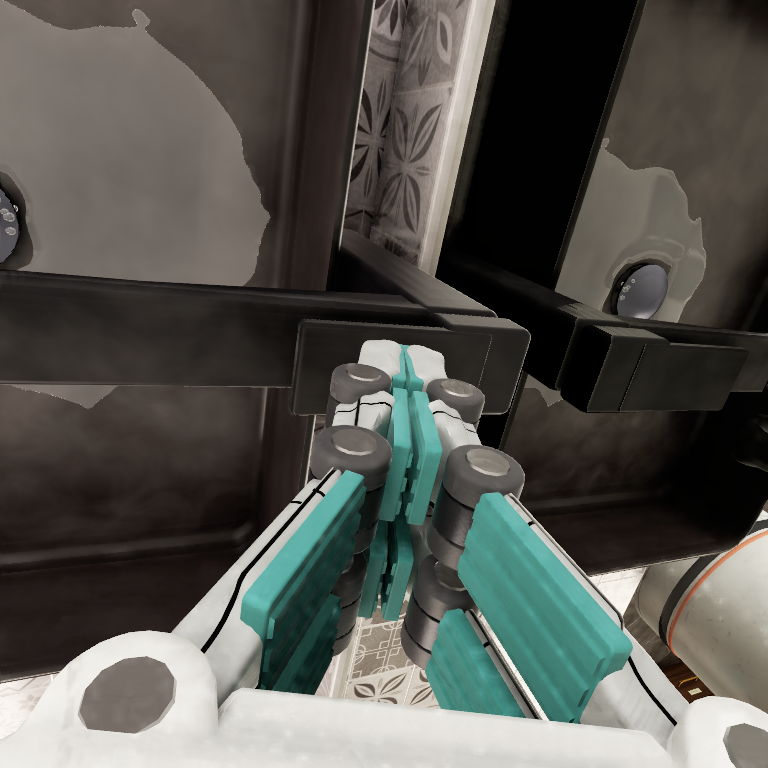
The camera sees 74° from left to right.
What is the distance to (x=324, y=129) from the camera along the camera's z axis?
282 millimetres

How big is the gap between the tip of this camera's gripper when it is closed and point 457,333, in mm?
65

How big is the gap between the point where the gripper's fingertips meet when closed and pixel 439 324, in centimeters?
6.9

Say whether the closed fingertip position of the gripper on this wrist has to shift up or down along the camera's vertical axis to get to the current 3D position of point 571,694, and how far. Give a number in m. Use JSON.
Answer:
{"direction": "down", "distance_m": 0.025}

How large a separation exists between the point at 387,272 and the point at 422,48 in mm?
180

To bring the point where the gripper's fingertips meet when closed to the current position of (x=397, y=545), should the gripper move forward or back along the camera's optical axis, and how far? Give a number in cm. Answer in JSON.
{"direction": "back", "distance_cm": 3.5}

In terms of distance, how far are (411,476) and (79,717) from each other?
0.230ft

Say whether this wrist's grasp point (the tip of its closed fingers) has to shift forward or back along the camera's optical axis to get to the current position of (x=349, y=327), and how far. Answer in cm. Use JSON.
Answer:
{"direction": "forward", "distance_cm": 3.0}

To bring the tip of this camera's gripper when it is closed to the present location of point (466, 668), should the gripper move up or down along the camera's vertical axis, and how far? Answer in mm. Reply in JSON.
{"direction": "down", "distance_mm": 35}

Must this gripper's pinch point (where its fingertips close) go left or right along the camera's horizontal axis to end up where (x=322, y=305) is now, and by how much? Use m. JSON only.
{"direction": "left", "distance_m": 0.026}

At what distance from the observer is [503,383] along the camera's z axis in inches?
8.45

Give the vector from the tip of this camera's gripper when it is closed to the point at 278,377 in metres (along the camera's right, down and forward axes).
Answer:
(-0.044, -0.019, 0.055)

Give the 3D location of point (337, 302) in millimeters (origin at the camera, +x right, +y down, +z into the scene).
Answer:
(-18, -32, 200)

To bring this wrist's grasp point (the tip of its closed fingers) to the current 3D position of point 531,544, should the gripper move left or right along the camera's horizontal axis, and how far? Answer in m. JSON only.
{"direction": "right", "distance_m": 0.021}

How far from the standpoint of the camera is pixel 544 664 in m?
0.072

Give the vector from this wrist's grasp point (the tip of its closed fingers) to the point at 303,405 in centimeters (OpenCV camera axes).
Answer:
(-3.1, -0.8, 3.6)

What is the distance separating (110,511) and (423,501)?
39.9 centimetres

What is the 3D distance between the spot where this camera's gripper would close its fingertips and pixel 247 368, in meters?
0.077

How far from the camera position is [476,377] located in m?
0.207

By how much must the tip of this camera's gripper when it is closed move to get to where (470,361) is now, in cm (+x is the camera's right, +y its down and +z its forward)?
(3.3, -2.5, 5.4)
